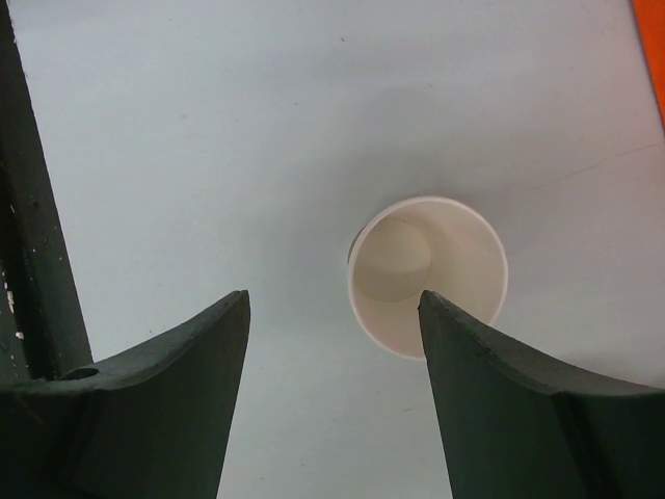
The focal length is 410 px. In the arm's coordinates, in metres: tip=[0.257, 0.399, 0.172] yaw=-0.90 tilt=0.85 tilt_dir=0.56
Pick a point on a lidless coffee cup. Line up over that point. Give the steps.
Lidless coffee cup: pixel (427, 277)
Going straight down, the gripper lands at: (311, 266)
Offset right in the image ≈ 0.088 m
Offset up in the image ≈ -0.010 m
Image right, in the arm's axes = (cos(yaw), sin(yaw)) = (cos(-0.90), sin(-0.90)) = (0.622, -0.783)
Image up, in the arm's axes = (-sin(yaw), cos(yaw)) = (0.783, 0.622)
Move = offset right × image right + offset up × image up = 0.088 × (0.622, -0.783) + (-0.010) × (0.783, 0.622) = (0.047, -0.075) m
Goal = tip + move = (0.257, 0.399) + (0.047, -0.075) = (0.304, 0.324) m
Distance to move = √(0.047² + (-0.075)²) = 0.089 m
Lined up already (within 0.02 m)? 0.089 ≥ 0.02, so no
